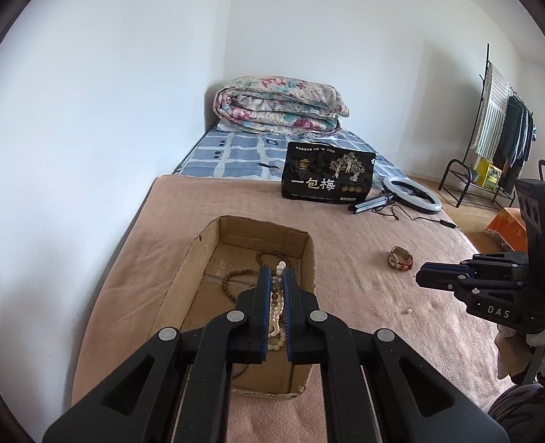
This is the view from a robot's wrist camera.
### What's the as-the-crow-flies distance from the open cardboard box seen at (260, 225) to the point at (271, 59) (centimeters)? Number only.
144

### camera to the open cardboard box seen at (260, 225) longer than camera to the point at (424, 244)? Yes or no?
no

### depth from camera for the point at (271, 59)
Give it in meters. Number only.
1.24

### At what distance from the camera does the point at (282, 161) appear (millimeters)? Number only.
783

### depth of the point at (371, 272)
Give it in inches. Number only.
15

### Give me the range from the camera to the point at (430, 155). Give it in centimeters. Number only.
173

